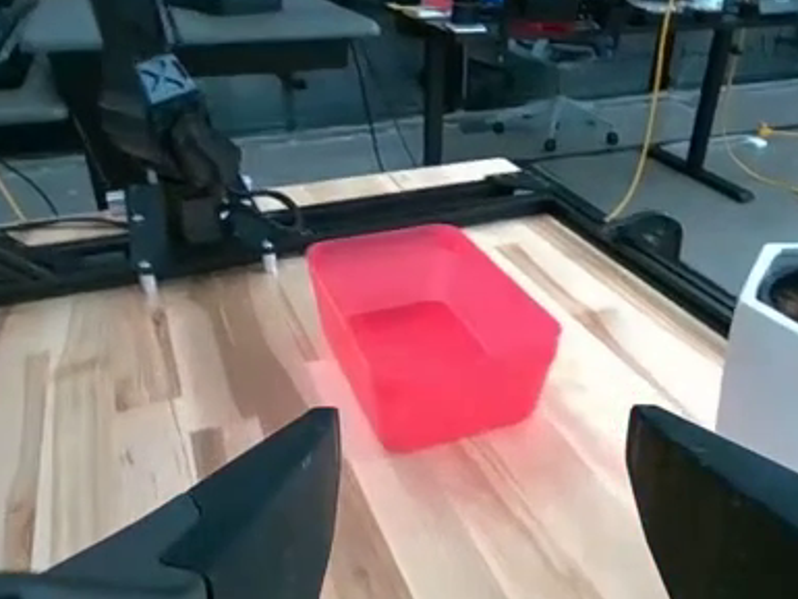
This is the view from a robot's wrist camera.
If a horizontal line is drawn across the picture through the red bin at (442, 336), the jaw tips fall below it.
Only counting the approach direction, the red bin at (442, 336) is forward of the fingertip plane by 0.394 m.
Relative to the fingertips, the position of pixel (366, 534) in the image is lower.
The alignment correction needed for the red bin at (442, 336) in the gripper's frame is 0.003 m left and 0.143 m down.
